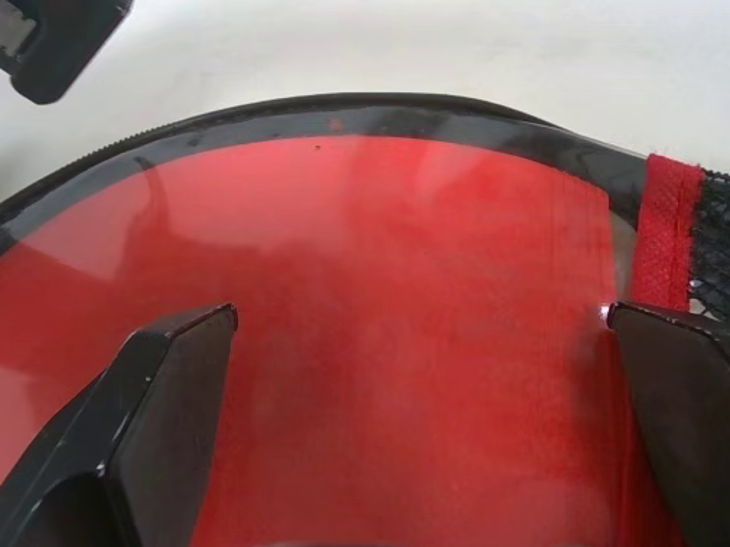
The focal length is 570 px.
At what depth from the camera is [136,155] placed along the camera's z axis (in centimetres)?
16.7

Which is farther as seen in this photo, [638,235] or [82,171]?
[82,171]

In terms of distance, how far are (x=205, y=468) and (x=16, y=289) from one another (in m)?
0.090

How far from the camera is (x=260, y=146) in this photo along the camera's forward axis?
0.156 m

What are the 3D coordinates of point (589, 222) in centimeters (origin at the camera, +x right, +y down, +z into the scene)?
(4.6, -1.0, 11.6)

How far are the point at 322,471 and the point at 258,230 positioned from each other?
0.063 metres

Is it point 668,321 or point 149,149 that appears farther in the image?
point 149,149

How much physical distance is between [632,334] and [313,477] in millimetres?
58

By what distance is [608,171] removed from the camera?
0.122 meters

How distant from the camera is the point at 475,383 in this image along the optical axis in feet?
0.339

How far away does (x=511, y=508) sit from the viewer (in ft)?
0.295

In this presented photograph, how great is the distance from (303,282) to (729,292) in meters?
0.083

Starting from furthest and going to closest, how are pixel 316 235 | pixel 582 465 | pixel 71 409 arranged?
pixel 316 235 > pixel 582 465 > pixel 71 409

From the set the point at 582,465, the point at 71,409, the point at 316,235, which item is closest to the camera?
the point at 71,409

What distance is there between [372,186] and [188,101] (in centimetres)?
7.3

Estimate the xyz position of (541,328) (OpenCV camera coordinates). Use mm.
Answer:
(33, 10, 107)

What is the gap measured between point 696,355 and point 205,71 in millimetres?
172

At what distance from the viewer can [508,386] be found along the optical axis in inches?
4.00

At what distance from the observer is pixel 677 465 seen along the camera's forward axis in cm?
7.8

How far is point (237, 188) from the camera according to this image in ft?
0.485

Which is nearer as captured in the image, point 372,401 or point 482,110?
point 372,401

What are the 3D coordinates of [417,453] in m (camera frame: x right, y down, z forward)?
(0.009, 0.031, 0.097)

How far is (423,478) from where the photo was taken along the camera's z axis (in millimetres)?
94
